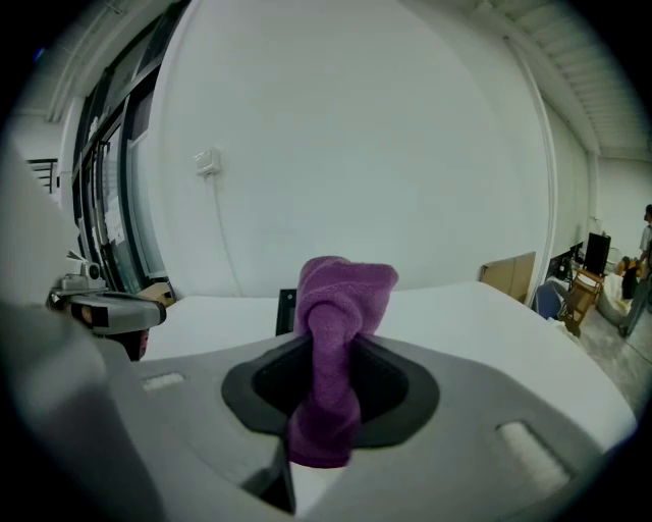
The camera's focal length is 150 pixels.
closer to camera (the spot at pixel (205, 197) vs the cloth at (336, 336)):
The cloth at (336, 336).
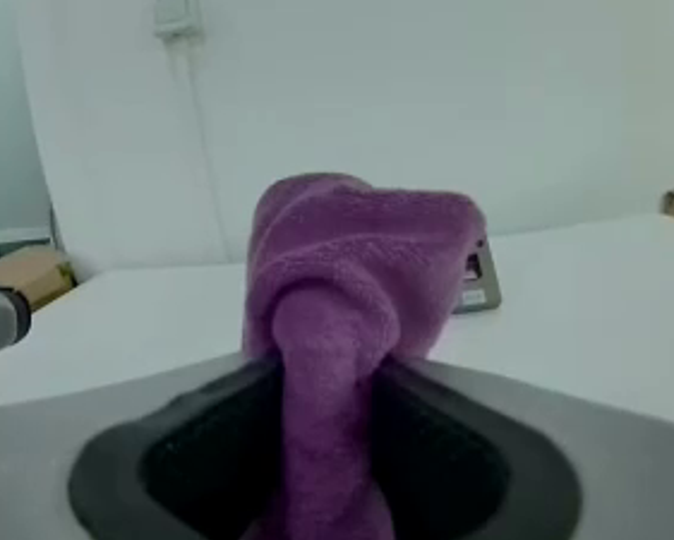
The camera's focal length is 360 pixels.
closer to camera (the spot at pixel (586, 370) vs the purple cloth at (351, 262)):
The purple cloth at (351, 262).
